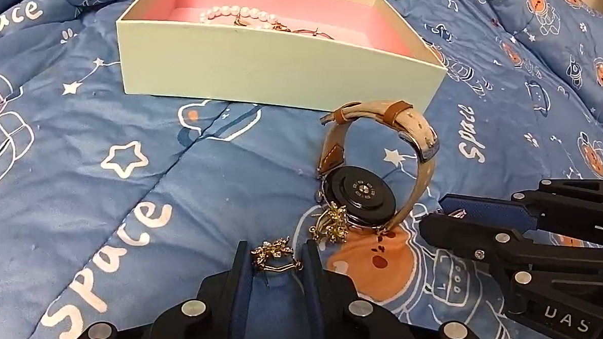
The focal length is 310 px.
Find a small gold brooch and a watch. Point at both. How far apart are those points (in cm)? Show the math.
Small gold brooch: at (331, 222), depth ~ 13.4 cm
Watch: at (354, 197), depth ~ 14.6 cm
Gap across the image ~ 1.6 cm
Depth gap = 14.6 - 13.4 = 1.2 cm
Total distance = sqrt(gap across the image**2 + depth gap**2) = sqrt(1.6**2 + 1.2**2) = 2.0 cm
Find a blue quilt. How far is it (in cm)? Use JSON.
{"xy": [46, 204], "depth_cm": 10.7}
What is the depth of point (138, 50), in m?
0.15
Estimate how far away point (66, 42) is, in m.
0.19
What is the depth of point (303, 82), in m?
0.17
